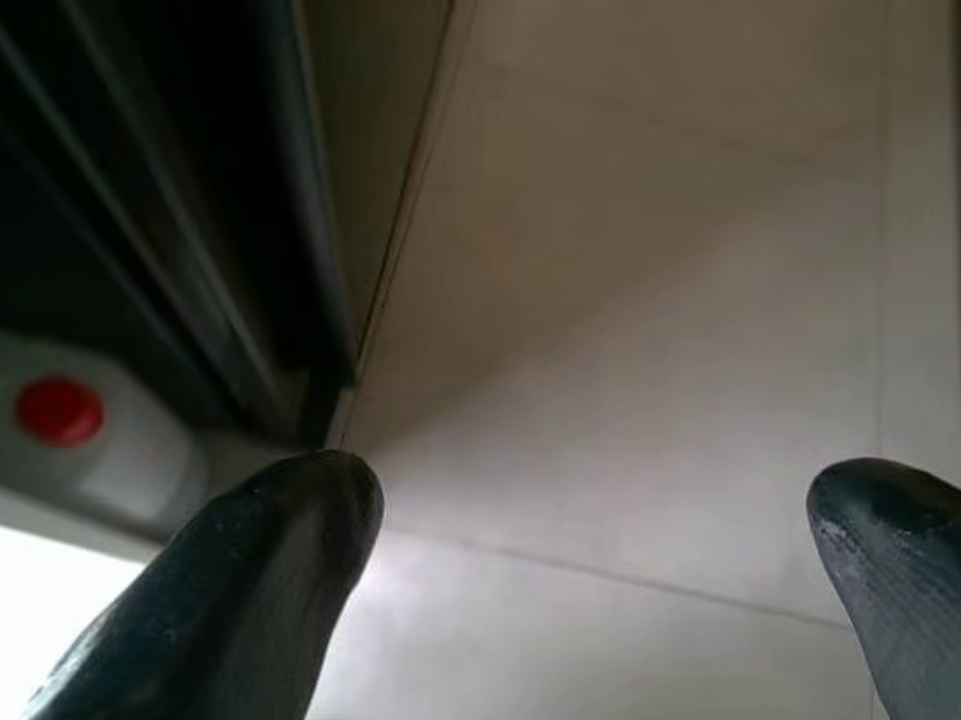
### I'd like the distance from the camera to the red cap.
About 449 millimetres

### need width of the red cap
About 55 millimetres

